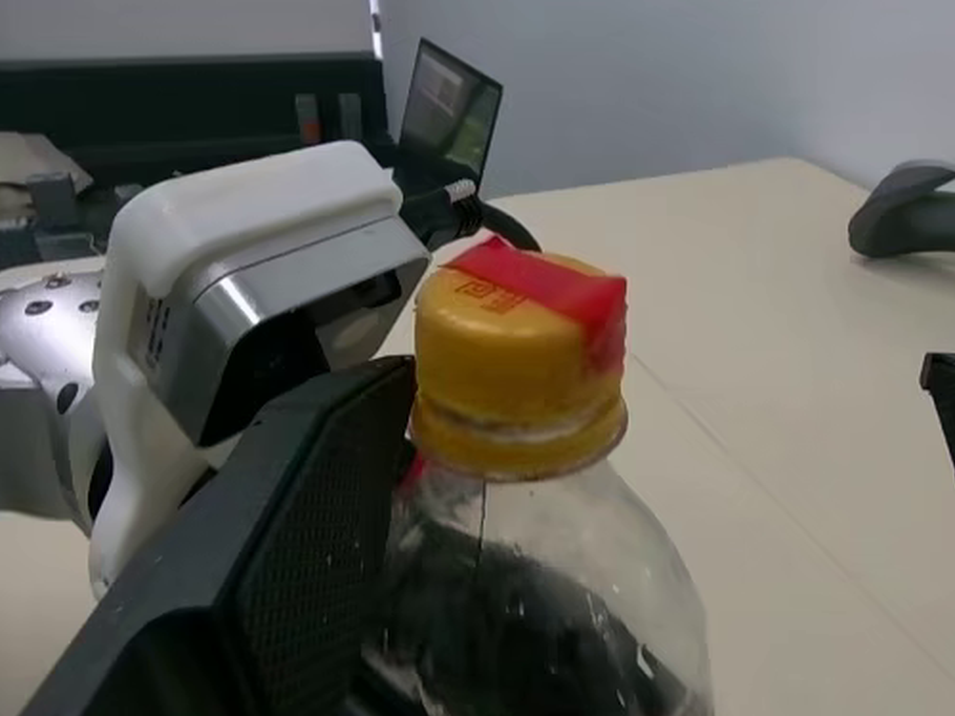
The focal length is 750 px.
[request] How wide is the yellow cap, for grasping purposes?
[reply] 2.6 cm
